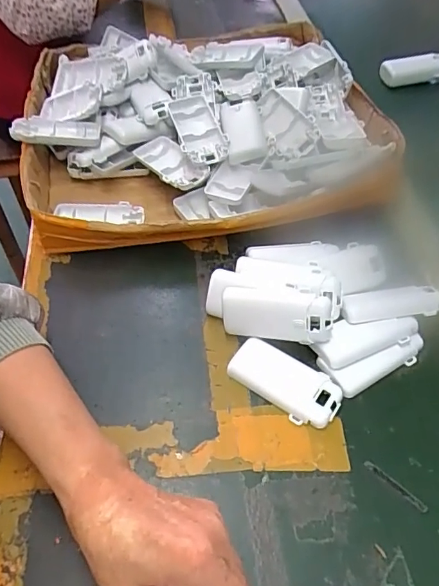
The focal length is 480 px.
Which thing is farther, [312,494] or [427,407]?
[427,407]

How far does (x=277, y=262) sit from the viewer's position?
1.485 feet

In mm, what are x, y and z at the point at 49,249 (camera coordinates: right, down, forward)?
(-174, -44, 483)

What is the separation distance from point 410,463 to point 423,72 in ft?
1.890

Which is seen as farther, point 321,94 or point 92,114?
point 321,94

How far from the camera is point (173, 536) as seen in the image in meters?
0.257

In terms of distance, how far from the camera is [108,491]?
278 mm

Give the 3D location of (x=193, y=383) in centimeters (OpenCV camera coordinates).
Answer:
(-2.3, 7.8, 40.9)

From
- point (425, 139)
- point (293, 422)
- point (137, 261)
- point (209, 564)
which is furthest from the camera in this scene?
point (425, 139)

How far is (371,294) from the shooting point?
1.464 feet

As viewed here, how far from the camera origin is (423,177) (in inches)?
37.74

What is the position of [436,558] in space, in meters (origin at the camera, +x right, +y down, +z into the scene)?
(0.150, 0.183, 0.332)

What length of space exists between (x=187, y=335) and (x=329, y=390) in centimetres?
13.4

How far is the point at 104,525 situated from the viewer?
0.264 metres

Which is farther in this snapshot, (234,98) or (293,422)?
(234,98)

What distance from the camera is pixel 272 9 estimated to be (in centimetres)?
88.2

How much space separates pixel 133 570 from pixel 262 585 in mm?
110

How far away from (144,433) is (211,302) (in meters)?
0.128

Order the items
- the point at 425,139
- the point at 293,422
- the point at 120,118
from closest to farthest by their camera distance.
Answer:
the point at 293,422, the point at 120,118, the point at 425,139

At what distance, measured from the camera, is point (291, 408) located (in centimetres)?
39.0

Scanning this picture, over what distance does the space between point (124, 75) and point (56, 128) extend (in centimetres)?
10.0

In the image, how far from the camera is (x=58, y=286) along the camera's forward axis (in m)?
0.472

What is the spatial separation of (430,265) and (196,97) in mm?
312
